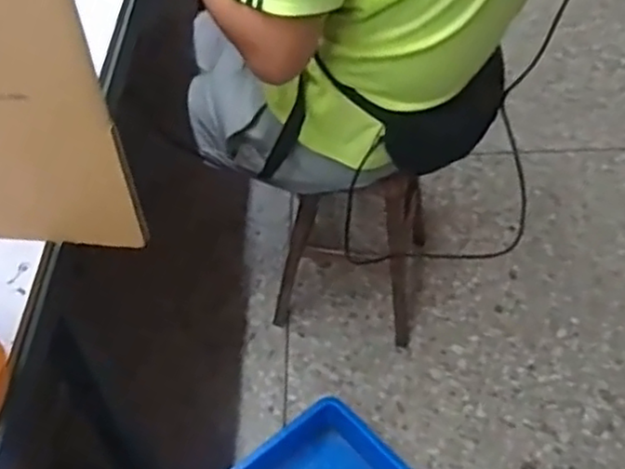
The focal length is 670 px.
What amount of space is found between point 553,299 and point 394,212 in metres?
0.48

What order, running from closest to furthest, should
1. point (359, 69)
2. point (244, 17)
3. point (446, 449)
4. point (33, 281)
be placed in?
1. point (33, 281)
2. point (244, 17)
3. point (359, 69)
4. point (446, 449)

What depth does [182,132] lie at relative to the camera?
126.4 cm

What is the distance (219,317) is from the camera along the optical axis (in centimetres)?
134.1

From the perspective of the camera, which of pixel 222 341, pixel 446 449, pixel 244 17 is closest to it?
pixel 244 17

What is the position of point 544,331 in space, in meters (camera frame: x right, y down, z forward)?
(0.439, 0.195, 1.381)

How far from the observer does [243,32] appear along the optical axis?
28.64 inches

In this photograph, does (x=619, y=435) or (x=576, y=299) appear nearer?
(x=619, y=435)

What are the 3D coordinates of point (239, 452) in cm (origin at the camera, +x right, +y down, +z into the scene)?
(-13.1, 38.8, 115.2)

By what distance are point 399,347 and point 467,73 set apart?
0.61 metres

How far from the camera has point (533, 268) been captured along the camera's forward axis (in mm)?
1440

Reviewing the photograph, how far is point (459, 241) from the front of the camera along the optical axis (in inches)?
59.90

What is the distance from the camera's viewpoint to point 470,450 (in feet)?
3.89

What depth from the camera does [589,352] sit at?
1.33 metres

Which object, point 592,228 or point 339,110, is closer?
point 339,110

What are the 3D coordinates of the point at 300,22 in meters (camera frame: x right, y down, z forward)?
(-0.017, -0.218, 0.727)

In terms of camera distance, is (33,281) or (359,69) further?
(359,69)

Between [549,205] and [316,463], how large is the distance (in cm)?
80.3

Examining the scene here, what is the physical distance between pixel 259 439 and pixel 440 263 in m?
0.54

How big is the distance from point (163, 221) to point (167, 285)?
0.13 metres

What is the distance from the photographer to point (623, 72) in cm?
182.3

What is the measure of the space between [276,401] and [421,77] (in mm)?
650

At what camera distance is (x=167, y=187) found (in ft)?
4.23
